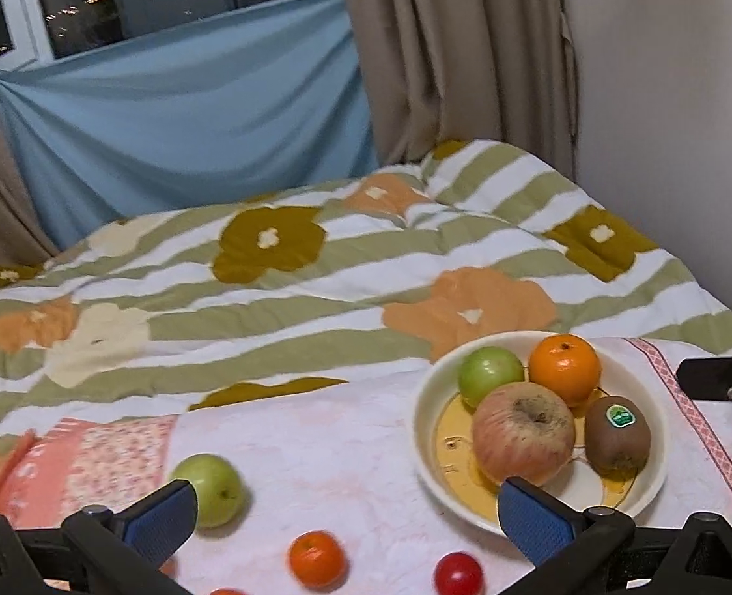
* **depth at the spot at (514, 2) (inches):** 47.1
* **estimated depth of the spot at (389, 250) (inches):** 36.4
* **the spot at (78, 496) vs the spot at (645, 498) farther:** spot at (78, 496)
